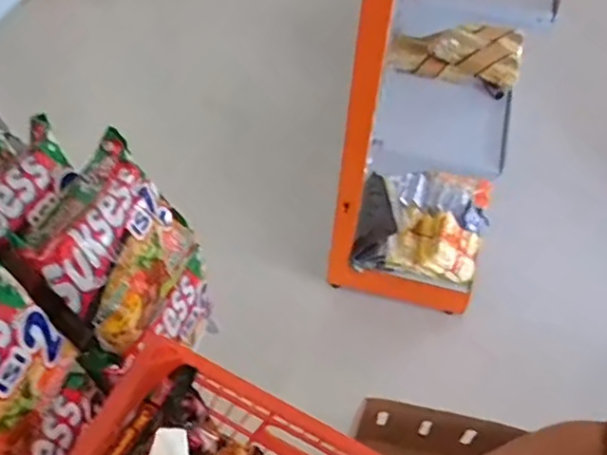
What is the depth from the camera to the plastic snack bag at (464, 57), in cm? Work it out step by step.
Edges: (391, 40), (519, 75)
Real span across the view ~ 30.8 cm
Apparent span = sqrt((519 - 391)**2 + (75 - 40)**2) = 133 px
Focal length ~ 600 px
Distance from the camera = focal length * real span / apparent span = 600 * 30.8 / 133 = 138.9 cm
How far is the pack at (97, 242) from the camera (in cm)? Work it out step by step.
Edges: (50, 209), (164, 330)
Real span across the view ~ 13.0 cm
Apparent span = sqrt((164 - 50)**2 + (330 - 209)**2) = 166 px
Distance from the camera = focal length * real span / apparent span = 600 * 13.0 / 166 = 47.0 cm
